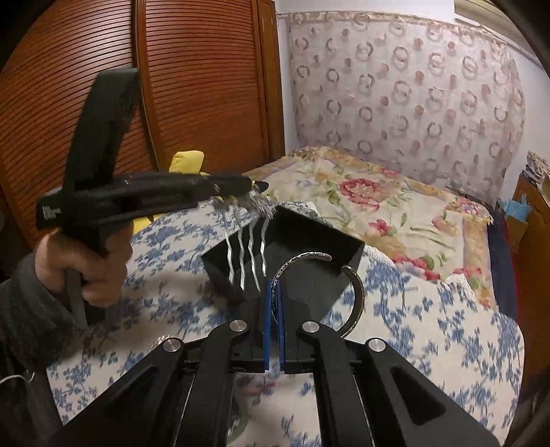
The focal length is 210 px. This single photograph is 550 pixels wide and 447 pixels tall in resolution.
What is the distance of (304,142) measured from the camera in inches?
84.73

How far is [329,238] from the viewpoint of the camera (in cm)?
24.2

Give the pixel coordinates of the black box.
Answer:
(347, 254)

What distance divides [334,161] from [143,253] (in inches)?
46.54

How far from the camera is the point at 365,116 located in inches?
62.43

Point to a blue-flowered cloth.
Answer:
(464, 344)

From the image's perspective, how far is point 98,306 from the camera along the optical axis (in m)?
0.131

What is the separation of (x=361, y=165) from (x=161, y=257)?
122.7cm

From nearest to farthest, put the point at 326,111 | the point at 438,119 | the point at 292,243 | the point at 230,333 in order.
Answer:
1. the point at 230,333
2. the point at 292,243
3. the point at 438,119
4. the point at 326,111

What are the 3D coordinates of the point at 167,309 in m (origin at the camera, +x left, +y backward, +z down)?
(0.133, -0.229, 0.096)

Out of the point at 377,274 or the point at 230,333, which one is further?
the point at 377,274

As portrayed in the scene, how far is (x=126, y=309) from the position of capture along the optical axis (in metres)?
0.225

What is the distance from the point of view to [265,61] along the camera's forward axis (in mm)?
960

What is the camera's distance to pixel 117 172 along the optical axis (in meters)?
0.660

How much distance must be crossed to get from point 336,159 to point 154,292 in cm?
124.9

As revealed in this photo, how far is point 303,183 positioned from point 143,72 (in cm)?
90.8

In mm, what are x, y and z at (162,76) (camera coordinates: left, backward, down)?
(456, -598, -634)

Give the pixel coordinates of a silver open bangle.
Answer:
[359,299]

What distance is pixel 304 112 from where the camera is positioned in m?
1.941

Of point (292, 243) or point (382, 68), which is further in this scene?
point (382, 68)

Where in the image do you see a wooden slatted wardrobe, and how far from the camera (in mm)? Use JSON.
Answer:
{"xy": [172, 86], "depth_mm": 660}
